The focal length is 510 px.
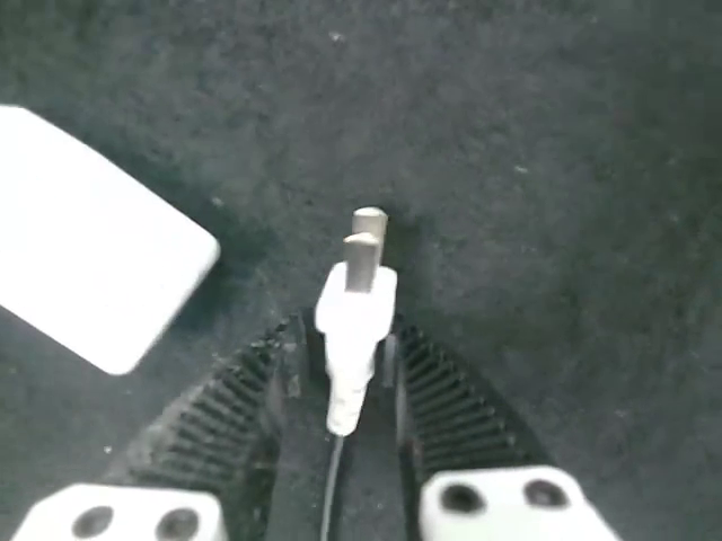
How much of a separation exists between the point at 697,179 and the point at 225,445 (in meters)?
0.11

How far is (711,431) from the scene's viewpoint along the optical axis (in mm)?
136

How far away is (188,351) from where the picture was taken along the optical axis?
11.9cm

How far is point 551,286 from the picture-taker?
0.12 meters

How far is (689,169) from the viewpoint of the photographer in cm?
11.2

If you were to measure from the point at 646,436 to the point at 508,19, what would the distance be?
0.359 feet

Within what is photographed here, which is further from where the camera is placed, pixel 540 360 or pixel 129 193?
pixel 540 360

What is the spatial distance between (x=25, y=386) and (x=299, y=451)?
6.7 centimetres

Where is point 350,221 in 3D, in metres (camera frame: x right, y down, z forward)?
(-0.001, -0.009, 0.111)

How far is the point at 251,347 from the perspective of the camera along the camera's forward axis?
11.1 cm

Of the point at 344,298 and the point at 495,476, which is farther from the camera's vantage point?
the point at 344,298

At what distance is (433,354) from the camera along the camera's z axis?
0.11 meters

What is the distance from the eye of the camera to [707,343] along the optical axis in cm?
12.7

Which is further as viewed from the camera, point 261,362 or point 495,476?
point 261,362

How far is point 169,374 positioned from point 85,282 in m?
0.04

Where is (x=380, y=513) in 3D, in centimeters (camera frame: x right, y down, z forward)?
(0.7, 6.7, 13.8)

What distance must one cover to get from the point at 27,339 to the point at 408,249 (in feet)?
0.29

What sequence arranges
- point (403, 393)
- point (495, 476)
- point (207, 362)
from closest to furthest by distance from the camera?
point (495, 476) < point (403, 393) < point (207, 362)

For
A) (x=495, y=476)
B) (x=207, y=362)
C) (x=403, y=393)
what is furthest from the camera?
(x=207, y=362)

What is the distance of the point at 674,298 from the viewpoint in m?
0.12

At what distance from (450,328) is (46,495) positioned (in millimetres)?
111

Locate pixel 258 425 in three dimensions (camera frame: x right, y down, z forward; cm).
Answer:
(-1.7, 2.9, 9.2)

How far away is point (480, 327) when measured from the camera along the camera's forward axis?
0.12 meters
